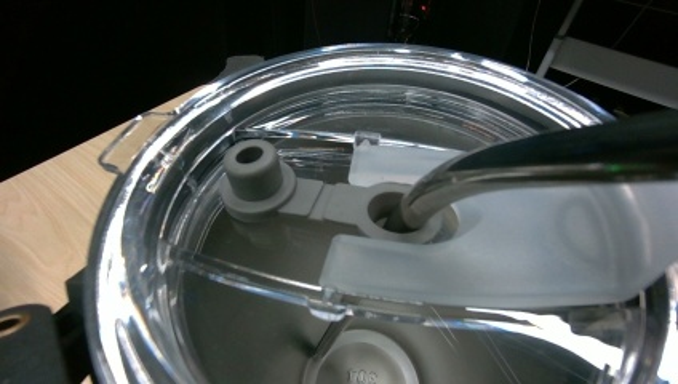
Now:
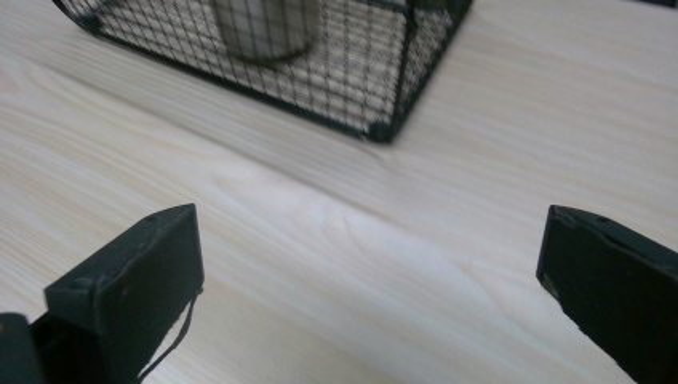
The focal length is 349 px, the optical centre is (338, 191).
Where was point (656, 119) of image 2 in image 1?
out of view
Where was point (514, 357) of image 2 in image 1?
out of view
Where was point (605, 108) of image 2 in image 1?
out of view
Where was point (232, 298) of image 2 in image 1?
out of view
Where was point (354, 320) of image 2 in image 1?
out of view
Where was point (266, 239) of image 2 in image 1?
out of view
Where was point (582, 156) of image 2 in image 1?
out of view
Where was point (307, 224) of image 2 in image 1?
out of view
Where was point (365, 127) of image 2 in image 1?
out of view
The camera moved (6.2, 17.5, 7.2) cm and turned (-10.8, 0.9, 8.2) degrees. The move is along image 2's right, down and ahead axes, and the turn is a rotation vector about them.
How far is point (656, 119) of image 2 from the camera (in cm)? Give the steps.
Same point in image 1: out of view, so can't triangulate
Estimated depth ≈ 25.0 cm
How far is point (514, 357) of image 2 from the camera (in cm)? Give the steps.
Same point in image 1: out of view, so can't triangulate
Estimated depth ≈ 16.8 cm
